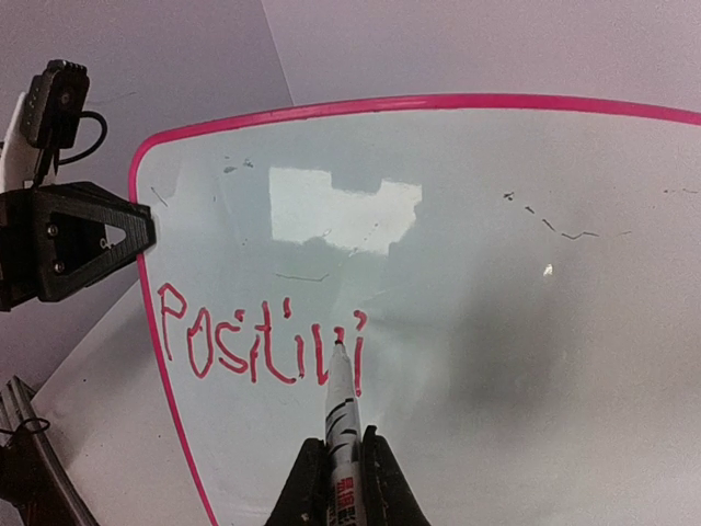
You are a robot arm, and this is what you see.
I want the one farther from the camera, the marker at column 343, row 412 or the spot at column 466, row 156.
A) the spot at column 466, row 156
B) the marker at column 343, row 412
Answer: A
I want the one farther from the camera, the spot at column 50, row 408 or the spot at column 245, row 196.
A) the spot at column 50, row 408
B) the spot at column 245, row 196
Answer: A
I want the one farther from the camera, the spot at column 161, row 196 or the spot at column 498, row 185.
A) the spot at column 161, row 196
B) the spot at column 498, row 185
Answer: A
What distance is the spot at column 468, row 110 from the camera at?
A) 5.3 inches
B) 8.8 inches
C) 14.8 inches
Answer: A
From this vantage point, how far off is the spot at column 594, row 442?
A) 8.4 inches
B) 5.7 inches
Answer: B
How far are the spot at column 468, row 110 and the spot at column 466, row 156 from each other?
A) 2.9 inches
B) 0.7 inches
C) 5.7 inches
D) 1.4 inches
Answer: B
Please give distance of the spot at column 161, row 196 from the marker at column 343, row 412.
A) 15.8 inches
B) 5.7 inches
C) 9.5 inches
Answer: B
